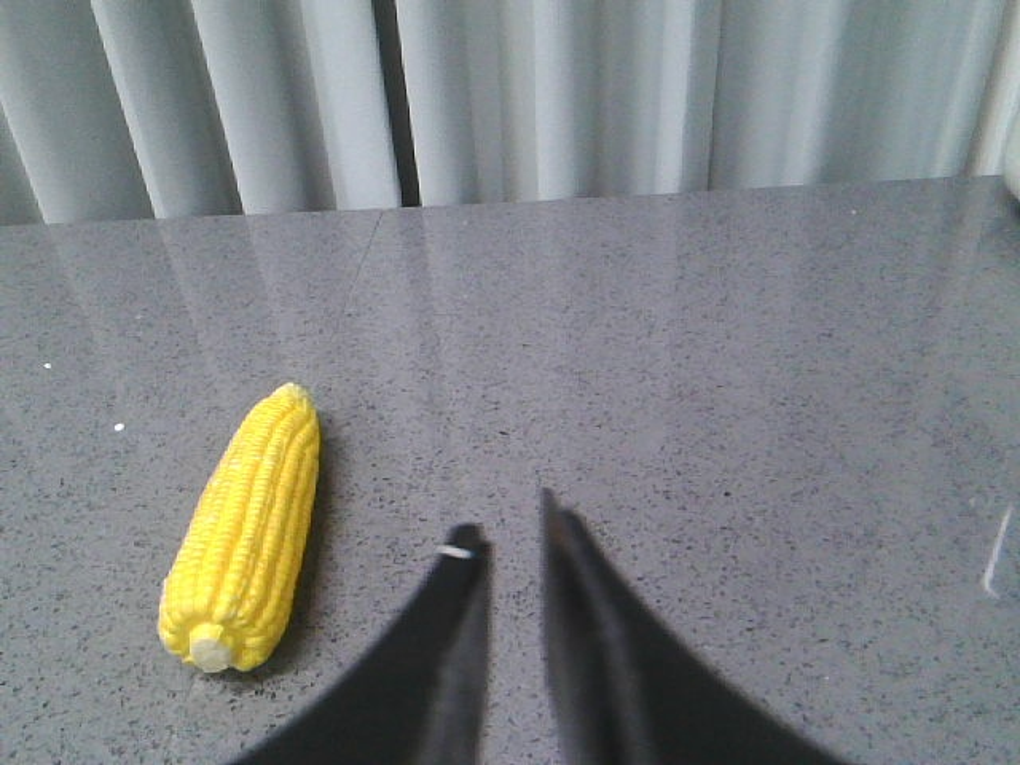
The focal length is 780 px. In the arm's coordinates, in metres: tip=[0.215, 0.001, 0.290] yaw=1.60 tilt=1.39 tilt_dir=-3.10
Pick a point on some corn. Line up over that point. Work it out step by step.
Corn: at (228, 585)
Going straight down, the gripper lands at: (527, 596)
Gap right in the picture ≈ -0.123 m
Gap up in the picture ≈ 0.134 m
Picture right, in the arm's axes = (cos(yaw), sin(yaw)) = (cos(1.60), sin(1.60)) = (-0.029, 1.000)
Picture up, in the arm's axes = (-sin(yaw), cos(yaw)) = (-1.000, -0.029)
Move = gap right × picture right + gap up × picture up = -0.123 × (-0.029, 1.000) + 0.134 × (-1.000, -0.029) = (-0.130, -0.127) m
Target = tip + move = (0.215, 0.001) + (-0.130, -0.127) = (0.085, -0.126) m
Length of the move = √((-0.130)² + (-0.127)²) = 0.182 m
Lined up to begin with (within 0.02 m)? 0.182 ≥ 0.02, so no
